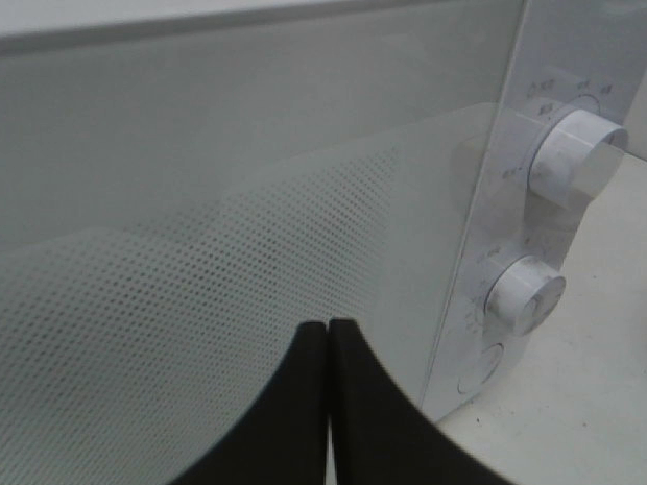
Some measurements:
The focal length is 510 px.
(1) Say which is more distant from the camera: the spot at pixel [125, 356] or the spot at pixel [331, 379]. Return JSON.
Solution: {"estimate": "spot at pixel [125, 356]"}
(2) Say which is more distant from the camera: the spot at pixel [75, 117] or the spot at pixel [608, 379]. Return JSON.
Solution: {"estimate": "spot at pixel [608, 379]"}
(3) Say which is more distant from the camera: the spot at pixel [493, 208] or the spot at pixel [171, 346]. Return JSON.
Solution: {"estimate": "spot at pixel [493, 208]"}
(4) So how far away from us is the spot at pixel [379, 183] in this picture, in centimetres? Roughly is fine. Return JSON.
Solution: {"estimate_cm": 16}
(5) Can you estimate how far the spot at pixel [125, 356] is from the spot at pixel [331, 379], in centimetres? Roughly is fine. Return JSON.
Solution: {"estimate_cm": 6}
